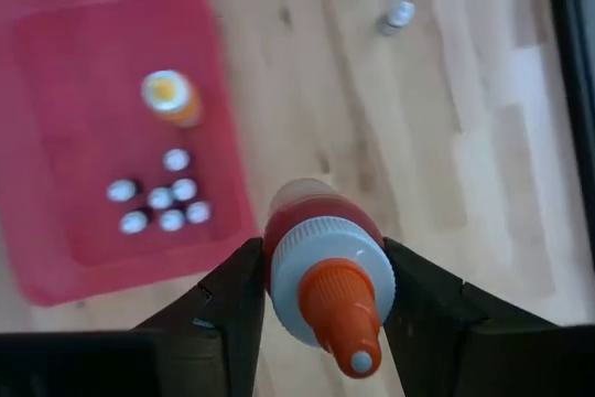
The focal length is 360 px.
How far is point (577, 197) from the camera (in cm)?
40.7
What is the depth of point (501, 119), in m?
0.38
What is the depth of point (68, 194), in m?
0.33
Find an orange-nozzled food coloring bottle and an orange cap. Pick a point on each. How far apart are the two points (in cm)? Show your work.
Orange-nozzled food coloring bottle: pixel (330, 268), depth ≈ 7.9 cm
Orange cap: pixel (336, 291), depth ≈ 7.3 cm
Difference in the image plane ≈ 0.4 cm
Depth difference = 7.9 − 7.3 = 0.6 cm
Straight-line distance = √(difference in the image plane² + depth difference²) = √(0.4² + 0.6²) = 0.7 cm
